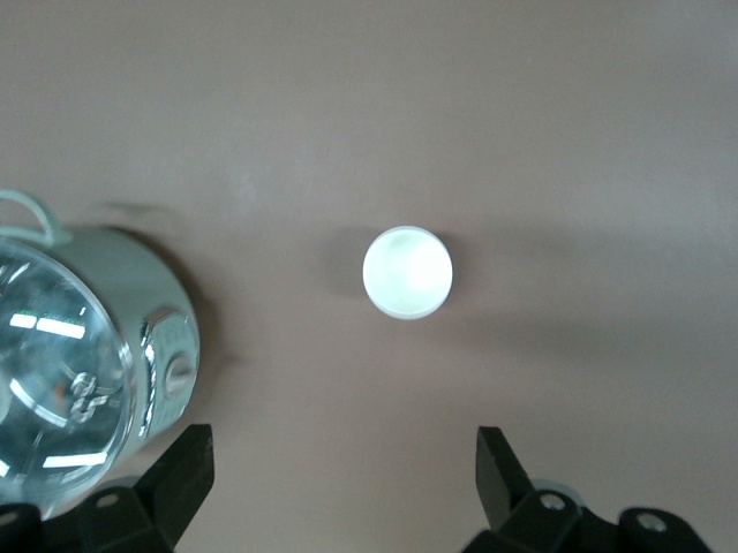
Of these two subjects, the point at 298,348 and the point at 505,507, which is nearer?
the point at 505,507

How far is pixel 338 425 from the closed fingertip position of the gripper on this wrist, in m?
0.354

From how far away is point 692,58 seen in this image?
1.360 ft

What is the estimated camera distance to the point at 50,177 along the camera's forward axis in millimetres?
485

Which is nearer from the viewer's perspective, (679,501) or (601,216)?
(601,216)

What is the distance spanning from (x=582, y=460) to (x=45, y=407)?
0.565 meters

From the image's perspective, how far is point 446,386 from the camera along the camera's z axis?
485mm

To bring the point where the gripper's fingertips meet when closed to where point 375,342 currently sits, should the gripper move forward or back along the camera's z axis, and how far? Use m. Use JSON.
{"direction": "forward", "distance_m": 0.320}

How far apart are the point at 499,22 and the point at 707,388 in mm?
427

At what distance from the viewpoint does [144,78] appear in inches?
18.09

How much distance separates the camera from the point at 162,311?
41.5cm

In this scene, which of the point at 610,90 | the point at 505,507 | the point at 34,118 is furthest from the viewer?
the point at 34,118

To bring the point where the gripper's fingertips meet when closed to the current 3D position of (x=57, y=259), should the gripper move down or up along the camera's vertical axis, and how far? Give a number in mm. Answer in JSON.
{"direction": "up", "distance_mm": 80}

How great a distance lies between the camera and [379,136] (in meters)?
0.449

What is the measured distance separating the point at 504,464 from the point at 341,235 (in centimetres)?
36.6

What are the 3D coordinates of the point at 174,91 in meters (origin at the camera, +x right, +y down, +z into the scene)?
(-0.205, -0.197, 0.459)

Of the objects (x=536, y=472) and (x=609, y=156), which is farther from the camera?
(x=536, y=472)

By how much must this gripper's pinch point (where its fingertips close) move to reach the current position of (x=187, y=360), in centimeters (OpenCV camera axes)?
(-16.9, 1.4, 26.7)

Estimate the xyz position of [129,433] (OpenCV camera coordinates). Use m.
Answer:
(-0.209, 0.131, 0.382)

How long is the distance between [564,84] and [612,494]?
17.19 inches

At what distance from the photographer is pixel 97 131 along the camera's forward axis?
472 mm

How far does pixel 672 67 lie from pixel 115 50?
1.806 ft

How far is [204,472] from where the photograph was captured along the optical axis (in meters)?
0.145

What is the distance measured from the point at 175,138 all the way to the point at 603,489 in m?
0.597

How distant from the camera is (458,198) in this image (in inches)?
17.82

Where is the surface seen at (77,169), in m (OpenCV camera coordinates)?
(-0.320, -0.121, 0.481)

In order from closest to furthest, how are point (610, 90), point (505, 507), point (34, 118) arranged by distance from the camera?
1. point (505, 507)
2. point (610, 90)
3. point (34, 118)
